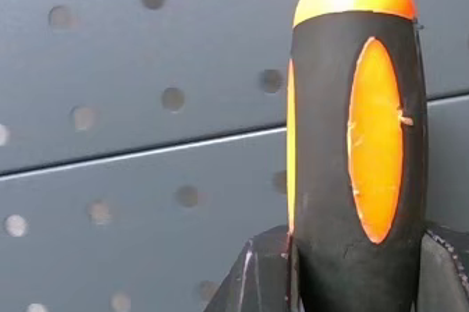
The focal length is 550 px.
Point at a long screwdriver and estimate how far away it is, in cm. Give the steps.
Pixel: (358, 194)
Endpoints: (290, 224), (423, 224)
Apparent size = 423 - 290 = 133 px
True size ≈ 2.2 cm
Distance from the camera = focal length × true size / apparent size = 550 × 2.2 / 133 = 9.1 cm
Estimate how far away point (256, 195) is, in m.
0.14
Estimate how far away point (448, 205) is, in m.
0.13
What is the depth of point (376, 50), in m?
0.09
